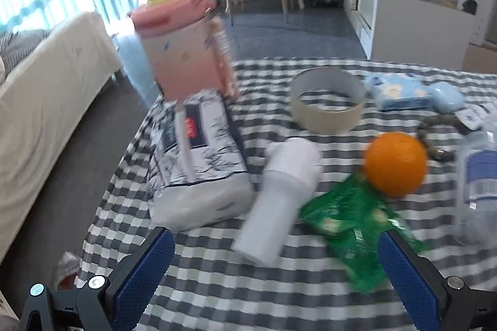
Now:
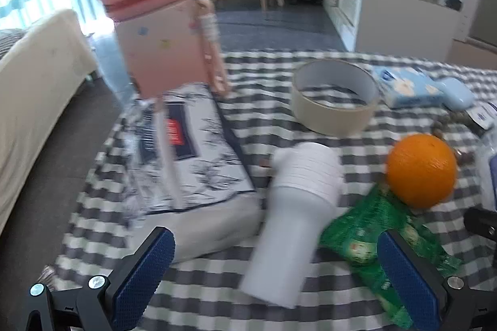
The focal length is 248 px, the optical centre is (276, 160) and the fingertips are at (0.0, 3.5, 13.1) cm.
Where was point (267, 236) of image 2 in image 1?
[256, 210]
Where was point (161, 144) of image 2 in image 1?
[179, 136]
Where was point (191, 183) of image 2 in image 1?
[200, 164]
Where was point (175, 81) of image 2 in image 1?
[193, 87]
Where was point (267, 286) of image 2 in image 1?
[251, 247]
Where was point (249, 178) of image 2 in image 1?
[245, 163]
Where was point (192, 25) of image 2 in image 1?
[206, 41]
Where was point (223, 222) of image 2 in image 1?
[222, 194]
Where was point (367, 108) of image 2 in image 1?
[353, 110]
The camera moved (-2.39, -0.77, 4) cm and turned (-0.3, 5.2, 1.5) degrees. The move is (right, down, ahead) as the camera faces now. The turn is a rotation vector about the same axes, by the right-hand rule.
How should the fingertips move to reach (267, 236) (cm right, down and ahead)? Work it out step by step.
In image 1: (256, 210)
Lens distortion: small
Without the rotation = (256, 210) rotated by (0.3, -5.2, -1.5) degrees = (234, 210)
Shift in x = 234 - 267 = -33 px
Pixels from centre = 234 - 276 = -42 px
Depth = (focal length * move right - pixels from centre * move ahead) / shift = (248 * (-2.39) - (-42) * 4) / (-33) = (-592.72 - (-168)) / (-33) = -424.72 / (-33) = 12.9 cm
Right of the camera ~ -0.5 cm
Down from the camera ~ 4.1 cm
From the fingertips = (right, down, depth) - fingertips = (-0.5, 4.1, 12.9) - (0.0, 3.5, 13.1) = (-0.5, 0.6, -0.2) cm
If I closed now, would that point be between the fingertips? yes
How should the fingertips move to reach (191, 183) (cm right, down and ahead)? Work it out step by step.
In image 1: (200, 164)
Lens distortion: small
Without the rotation = (200, 164) rotated by (0.3, -5.2, -1.5) degrees = (175, 165)
Shift in y = 165 - 183 = -18 px
Pixels from centre = 165 - 160 = 5 px
Depth = (focal length * move down - pixels from centre * move ahead) / shift = (248 * (-0.77) - 5 * 4) / (-18) = (-190.96 - 20) / (-18) = -210.96 / (-18) = 11.7 cm
Right of the camera ~ -4.2 cm
Down from the camera ~ 1.1 cm
From the fingertips = (right, down, depth) - fingertips = (-4.2, 1.1, 11.7) - (0.0, 3.5, 13.1) = (-4.2, -2.4, -1.4) cm
If I closed now, would that point be between the fingertips? no
